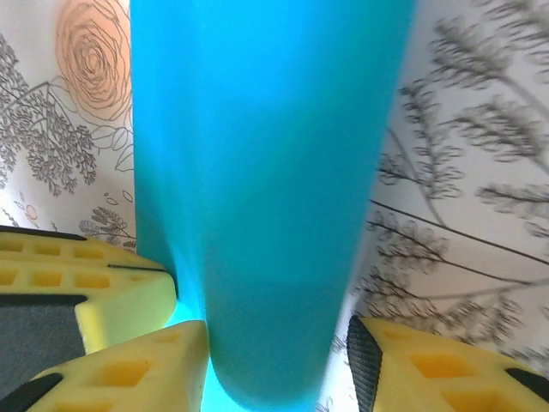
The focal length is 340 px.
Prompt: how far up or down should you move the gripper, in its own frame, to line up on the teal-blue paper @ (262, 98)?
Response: Up: 6.1 centimeters.

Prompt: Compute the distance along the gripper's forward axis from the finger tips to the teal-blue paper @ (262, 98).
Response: 1.3 centimeters.

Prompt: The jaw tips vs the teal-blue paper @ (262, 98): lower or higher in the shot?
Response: Lower.

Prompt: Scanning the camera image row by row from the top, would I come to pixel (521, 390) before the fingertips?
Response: No.

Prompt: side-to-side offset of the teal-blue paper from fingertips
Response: Left: 0.5 centimeters.

